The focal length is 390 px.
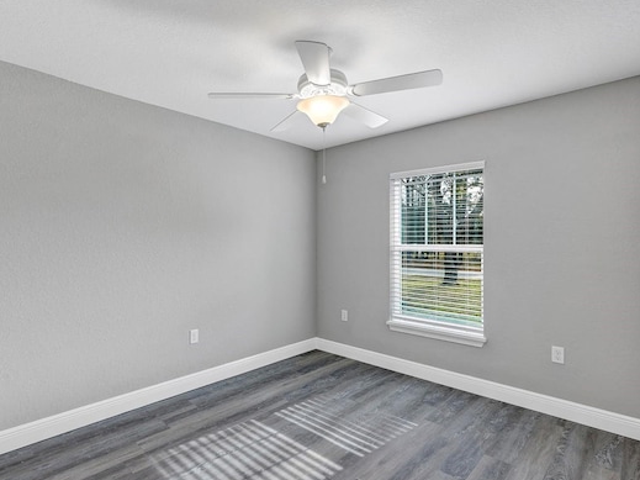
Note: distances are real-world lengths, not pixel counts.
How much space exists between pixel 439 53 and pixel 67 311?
2.92 meters

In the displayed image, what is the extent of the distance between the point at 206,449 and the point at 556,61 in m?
3.22

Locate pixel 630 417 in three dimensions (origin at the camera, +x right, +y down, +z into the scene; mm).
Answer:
(2038, 1167, 2616)

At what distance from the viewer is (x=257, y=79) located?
258 cm

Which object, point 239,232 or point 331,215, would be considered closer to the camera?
point 239,232

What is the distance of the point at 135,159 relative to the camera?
2945mm

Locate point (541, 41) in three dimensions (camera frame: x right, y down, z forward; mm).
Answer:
(1210, -1085, 2148)

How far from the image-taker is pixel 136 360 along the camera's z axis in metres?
2.96

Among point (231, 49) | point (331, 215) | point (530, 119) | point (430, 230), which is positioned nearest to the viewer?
point (231, 49)

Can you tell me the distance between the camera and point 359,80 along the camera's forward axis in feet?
8.60

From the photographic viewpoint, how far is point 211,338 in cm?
349

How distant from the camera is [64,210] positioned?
8.41 feet

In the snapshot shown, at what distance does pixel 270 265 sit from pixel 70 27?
264 cm

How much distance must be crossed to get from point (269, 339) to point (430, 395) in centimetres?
167

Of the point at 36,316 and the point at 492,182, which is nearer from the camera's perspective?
the point at 36,316

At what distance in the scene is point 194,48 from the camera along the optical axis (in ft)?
7.13

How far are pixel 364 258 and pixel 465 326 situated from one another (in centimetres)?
120

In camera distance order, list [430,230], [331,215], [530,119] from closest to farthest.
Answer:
[530,119] → [430,230] → [331,215]

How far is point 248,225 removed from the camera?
12.6 ft

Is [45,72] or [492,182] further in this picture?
[492,182]

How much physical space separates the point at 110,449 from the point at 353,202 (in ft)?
9.96

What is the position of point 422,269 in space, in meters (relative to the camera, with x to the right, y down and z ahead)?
(0.99, 0.29, 3.78)

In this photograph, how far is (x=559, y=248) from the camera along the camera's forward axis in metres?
2.91
